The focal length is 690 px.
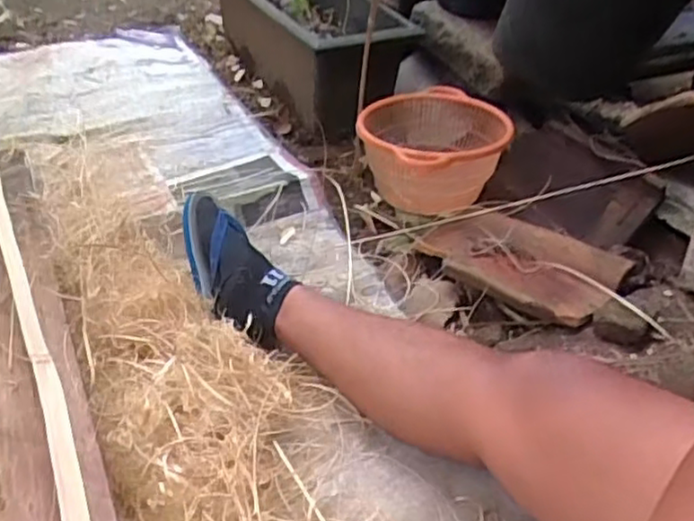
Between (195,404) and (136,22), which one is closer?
(195,404)

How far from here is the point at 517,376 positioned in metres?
0.60

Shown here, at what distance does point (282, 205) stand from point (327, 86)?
255 millimetres

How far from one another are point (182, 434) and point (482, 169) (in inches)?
25.74

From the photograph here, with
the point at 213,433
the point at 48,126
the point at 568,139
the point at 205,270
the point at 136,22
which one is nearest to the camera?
the point at 213,433

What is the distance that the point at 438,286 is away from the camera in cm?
101.2

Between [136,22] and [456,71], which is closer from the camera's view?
[456,71]

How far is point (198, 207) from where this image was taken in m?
0.97

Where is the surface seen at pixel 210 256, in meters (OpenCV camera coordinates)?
(-0.192, -0.006, 0.950)

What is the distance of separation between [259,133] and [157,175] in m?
0.22

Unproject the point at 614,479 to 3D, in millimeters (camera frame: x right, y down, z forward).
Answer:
(191, 158, 522)

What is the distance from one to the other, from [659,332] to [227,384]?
536 mm

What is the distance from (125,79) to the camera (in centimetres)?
145.5

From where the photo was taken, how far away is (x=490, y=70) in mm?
1234

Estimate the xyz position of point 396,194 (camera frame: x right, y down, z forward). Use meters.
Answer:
(0.079, -0.110, 1.158)

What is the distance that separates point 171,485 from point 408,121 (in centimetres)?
82.6

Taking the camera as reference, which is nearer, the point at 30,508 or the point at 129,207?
the point at 30,508

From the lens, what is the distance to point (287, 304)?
2.803ft

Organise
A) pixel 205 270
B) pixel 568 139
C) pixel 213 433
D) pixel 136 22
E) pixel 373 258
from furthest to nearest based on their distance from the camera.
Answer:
pixel 136 22, pixel 568 139, pixel 373 258, pixel 205 270, pixel 213 433

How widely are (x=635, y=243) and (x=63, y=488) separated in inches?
33.35

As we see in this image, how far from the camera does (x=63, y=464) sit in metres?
0.56

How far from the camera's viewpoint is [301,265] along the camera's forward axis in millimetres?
1076

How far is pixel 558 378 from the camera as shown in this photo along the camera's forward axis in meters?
0.59
